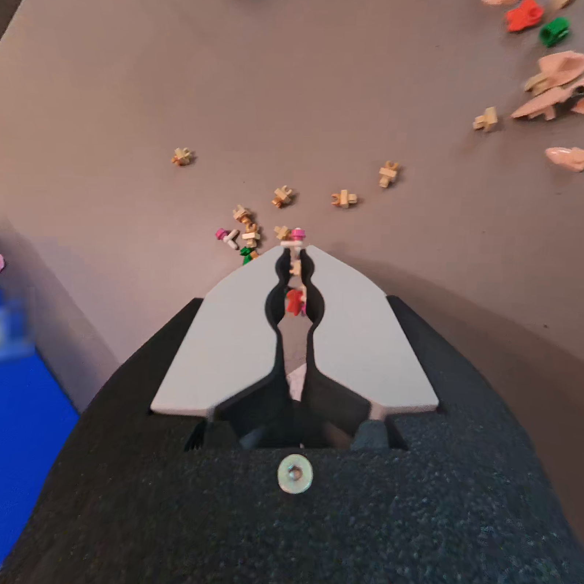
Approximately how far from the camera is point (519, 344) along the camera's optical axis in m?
0.14

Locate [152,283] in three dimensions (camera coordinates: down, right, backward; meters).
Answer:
(-0.007, -0.095, -0.203)

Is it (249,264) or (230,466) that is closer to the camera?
(230,466)

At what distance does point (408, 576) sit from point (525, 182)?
0.524ft

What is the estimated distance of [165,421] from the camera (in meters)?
0.07

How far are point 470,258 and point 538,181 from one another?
4.6 cm

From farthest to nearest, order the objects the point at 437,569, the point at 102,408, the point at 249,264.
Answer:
the point at 249,264
the point at 102,408
the point at 437,569

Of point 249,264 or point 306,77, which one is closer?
point 249,264

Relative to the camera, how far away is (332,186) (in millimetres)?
164

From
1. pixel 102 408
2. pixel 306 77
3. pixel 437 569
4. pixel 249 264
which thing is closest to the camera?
pixel 437 569

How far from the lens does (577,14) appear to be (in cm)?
12.7

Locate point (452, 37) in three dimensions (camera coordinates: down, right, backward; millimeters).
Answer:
(-135, 84, -144)

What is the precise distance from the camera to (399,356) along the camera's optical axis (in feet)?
0.25

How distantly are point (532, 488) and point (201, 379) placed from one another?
67 millimetres

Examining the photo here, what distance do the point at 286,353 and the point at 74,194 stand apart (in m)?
0.21

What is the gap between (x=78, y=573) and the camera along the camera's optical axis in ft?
0.14

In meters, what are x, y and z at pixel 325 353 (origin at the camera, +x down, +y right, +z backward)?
(0.015, 0.009, -0.078)

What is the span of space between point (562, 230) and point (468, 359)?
0.236ft

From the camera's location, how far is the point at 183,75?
0.20 m

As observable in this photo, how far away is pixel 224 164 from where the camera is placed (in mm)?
187

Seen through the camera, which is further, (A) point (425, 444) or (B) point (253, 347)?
(B) point (253, 347)

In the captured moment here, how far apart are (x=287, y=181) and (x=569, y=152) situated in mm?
136

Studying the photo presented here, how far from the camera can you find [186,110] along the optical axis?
0.20 m
